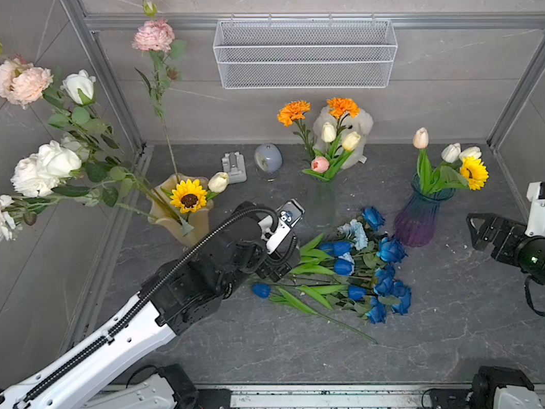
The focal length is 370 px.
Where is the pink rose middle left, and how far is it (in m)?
(153, 35), 0.748 m
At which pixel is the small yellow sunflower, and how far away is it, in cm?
(189, 197), 77.8 cm
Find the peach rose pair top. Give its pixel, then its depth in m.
(19, 81), 0.625 m
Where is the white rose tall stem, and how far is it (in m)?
(79, 85), 0.701 m
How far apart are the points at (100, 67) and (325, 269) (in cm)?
80.2
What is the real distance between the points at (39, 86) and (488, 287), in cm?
104.6
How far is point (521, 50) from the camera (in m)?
1.013
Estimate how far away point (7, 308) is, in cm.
72.7
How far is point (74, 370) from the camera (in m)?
0.421
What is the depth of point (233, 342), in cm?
84.1
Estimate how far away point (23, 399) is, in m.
0.403
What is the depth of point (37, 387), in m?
0.410
